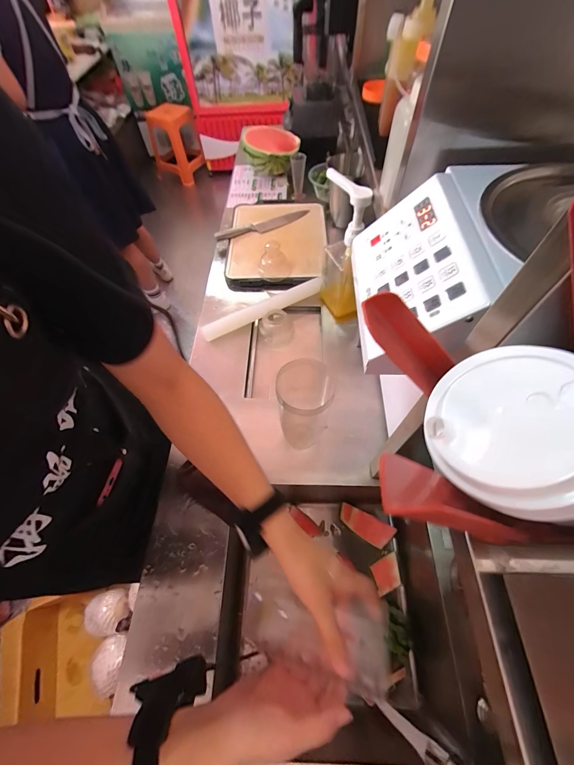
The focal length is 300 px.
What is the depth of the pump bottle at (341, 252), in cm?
67.2
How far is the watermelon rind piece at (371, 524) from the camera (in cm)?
66.5
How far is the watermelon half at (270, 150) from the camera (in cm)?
106.7
